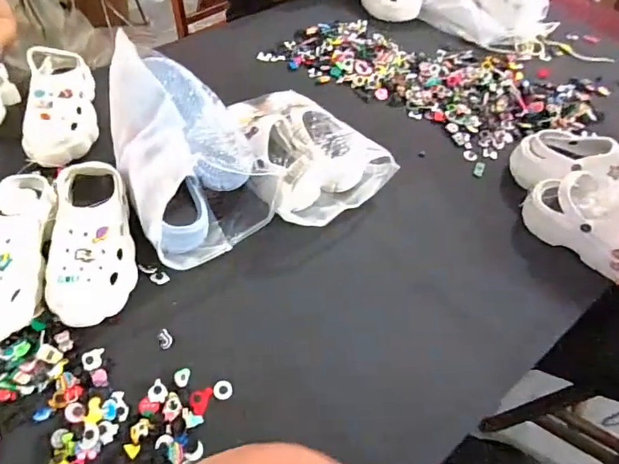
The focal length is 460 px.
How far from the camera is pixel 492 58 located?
45.17 inches

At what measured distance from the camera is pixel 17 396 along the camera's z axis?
57.5 cm

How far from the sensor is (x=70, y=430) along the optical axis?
0.56 m

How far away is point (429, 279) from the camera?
2.894 ft

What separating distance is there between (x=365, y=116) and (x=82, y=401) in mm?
767

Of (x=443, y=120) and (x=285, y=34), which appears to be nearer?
(x=443, y=120)

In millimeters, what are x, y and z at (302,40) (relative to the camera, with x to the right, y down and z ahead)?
(-21, -464, 1119)

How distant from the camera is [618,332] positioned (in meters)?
1.04

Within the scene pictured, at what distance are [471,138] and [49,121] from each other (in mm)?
816

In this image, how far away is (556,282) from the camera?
32.64 inches

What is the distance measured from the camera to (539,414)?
4.264ft

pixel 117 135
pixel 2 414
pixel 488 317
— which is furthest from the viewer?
pixel 488 317

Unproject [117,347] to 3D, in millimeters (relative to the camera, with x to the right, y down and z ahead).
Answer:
(-274, 165, 639)

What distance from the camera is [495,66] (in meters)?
1.12

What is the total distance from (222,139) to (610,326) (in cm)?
90.7

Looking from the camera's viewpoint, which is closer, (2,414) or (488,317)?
(2,414)

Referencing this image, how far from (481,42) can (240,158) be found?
2.728 feet

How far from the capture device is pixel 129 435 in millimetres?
575

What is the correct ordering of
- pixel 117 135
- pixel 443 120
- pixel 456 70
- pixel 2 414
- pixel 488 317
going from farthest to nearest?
pixel 456 70 > pixel 443 120 > pixel 488 317 > pixel 117 135 > pixel 2 414

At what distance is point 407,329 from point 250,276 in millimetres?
308

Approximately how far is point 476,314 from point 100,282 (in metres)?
0.63

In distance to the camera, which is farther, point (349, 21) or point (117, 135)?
point (349, 21)

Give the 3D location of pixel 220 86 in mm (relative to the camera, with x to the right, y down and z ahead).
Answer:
(-205, -335, 1042)
